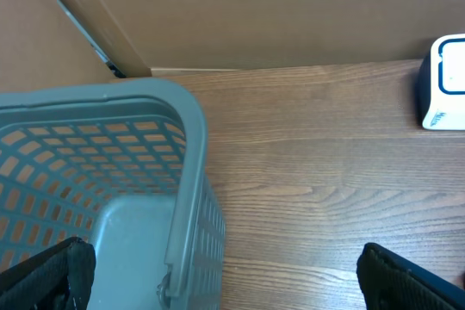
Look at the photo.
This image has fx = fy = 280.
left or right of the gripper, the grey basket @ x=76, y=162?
Left
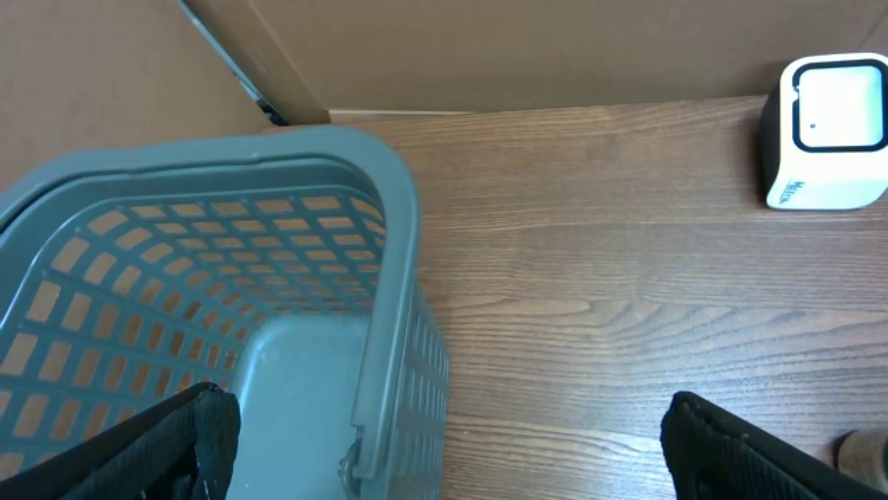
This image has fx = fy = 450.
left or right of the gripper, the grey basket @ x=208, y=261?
Left
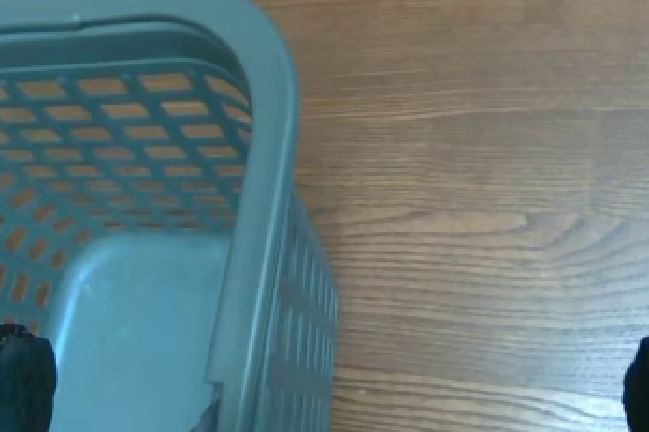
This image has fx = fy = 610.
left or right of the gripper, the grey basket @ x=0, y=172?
Left
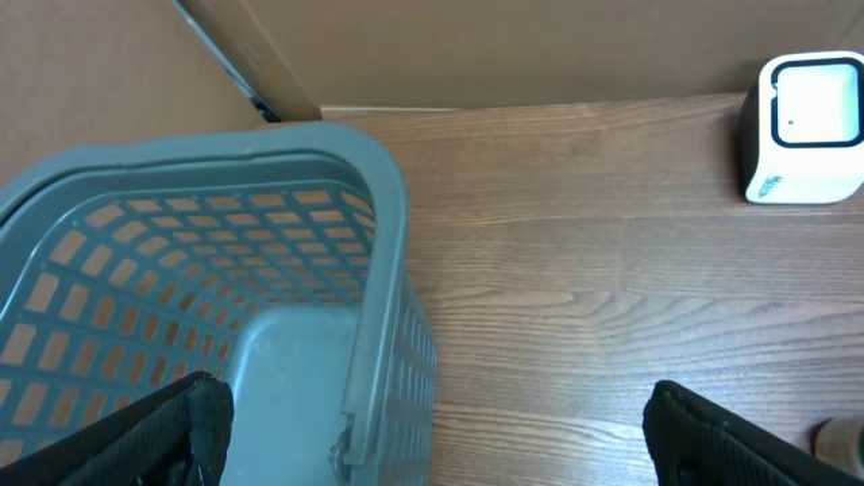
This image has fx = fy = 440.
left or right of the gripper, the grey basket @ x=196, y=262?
Left
